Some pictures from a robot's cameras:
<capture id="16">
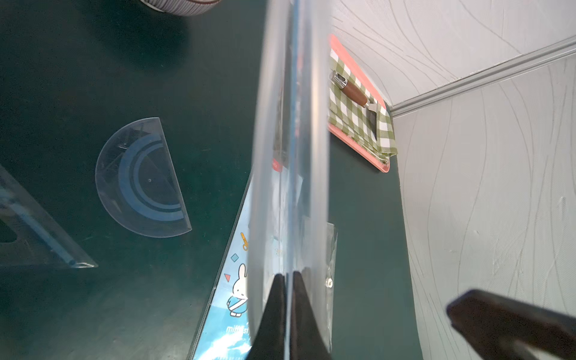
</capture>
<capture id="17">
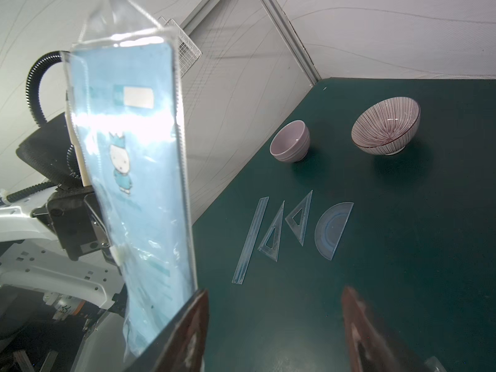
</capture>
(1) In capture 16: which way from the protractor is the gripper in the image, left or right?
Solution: Right.
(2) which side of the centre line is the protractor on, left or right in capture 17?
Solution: Right.
